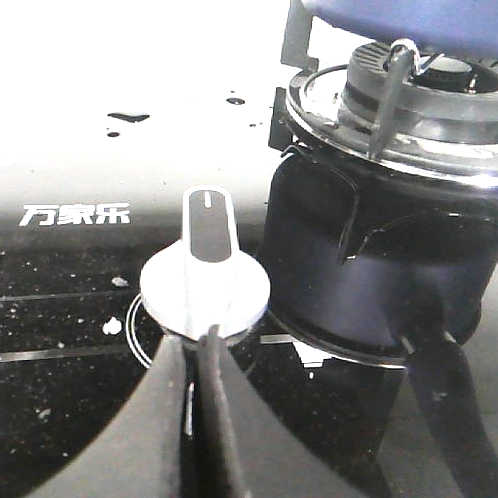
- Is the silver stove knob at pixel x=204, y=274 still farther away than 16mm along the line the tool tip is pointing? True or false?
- true
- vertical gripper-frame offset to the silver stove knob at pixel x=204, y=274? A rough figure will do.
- 11mm up
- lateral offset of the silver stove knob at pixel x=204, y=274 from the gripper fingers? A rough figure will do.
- 4mm to the right
